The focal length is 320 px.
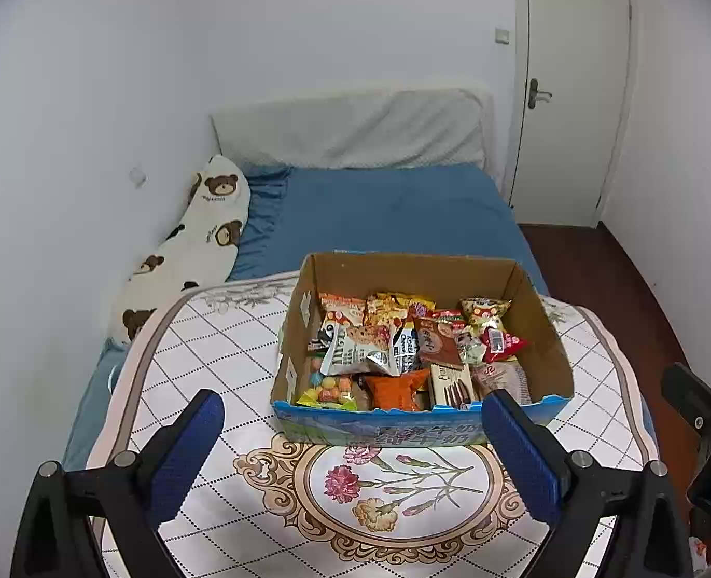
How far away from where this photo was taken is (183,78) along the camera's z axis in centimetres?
121.7

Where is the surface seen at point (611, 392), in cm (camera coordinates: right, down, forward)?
(41.0, 16.0, 36.4)

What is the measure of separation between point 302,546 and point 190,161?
1.692 meters

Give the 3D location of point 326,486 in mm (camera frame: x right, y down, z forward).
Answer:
(-34, 232, 321)

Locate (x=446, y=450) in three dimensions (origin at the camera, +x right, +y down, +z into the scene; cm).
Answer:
(11.4, 19.9, 34.8)

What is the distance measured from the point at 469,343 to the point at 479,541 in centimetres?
26.8

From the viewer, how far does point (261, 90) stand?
147.7cm

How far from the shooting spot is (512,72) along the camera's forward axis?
1.311 m

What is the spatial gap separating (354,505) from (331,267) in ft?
1.095

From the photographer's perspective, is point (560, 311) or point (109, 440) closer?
point (109, 440)

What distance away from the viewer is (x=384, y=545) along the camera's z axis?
10.67 inches

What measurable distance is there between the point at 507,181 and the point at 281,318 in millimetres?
1877

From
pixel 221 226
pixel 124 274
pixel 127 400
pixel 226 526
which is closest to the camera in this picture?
pixel 226 526

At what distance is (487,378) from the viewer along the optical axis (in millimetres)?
385

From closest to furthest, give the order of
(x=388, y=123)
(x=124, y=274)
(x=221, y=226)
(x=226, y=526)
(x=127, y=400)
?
(x=226, y=526), (x=127, y=400), (x=124, y=274), (x=221, y=226), (x=388, y=123)

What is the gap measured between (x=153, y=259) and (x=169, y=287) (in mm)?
194

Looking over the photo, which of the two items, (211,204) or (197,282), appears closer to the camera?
(197,282)

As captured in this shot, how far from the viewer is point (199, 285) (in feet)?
3.432

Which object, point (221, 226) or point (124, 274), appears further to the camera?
point (221, 226)

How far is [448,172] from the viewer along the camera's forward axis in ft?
5.397

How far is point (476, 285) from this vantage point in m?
0.488

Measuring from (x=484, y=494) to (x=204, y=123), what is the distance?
198.5 cm

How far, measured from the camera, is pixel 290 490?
12.40 inches
